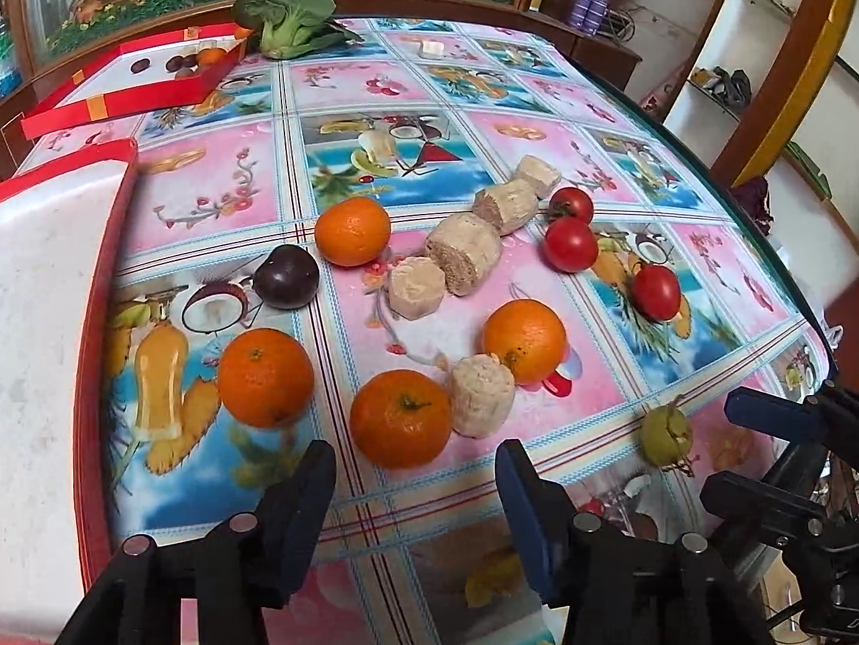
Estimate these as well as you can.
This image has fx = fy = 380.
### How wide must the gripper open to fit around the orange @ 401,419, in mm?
33 mm

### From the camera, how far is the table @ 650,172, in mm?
318 mm

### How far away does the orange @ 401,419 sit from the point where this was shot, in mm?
117 mm

